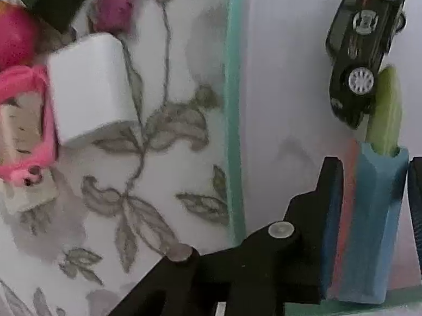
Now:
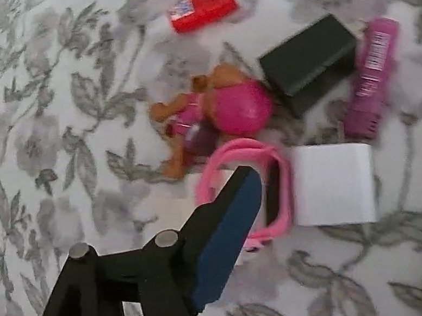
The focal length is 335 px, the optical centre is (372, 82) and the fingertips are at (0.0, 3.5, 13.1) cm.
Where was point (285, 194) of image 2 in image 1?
[49, 114]
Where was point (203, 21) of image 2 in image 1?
out of view
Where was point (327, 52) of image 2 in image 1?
out of view
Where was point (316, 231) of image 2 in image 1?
[94, 149]
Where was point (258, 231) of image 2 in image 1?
[22, 160]
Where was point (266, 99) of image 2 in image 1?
[28, 21]
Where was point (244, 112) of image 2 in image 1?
[9, 40]
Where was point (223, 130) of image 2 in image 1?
out of view
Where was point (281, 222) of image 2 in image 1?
[46, 146]
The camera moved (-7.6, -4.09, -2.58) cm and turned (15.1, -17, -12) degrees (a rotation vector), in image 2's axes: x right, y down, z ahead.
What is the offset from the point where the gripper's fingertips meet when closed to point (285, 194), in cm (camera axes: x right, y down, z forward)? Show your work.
In image 1: (49, 114)
Lens distortion: too large to triangulate
Depth ≈ 16.4 cm
Right of the camera ≈ -4.5 cm
Down from the camera ≈ 5.9 cm
From the fingertips = (right, down, depth) − fingertips = (-4.5, 5.9, 16.4) − (0.0, 3.5, 13.1) = (-4.5, 2.4, 3.3) cm
Between the fingers? no
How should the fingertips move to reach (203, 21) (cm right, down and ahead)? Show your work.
In image 1: out of view, so can't triangulate
Depth ≈ 21.5 cm
Right of the camera ≈ -12.1 cm
Down from the camera ≈ -4.3 cm
From the fingertips = (right, down, depth) − fingertips = (-12.1, -4.3, 21.5) − (0.0, 3.5, 13.1) = (-12.1, -7.8, 8.4) cm
Between the fingers? no
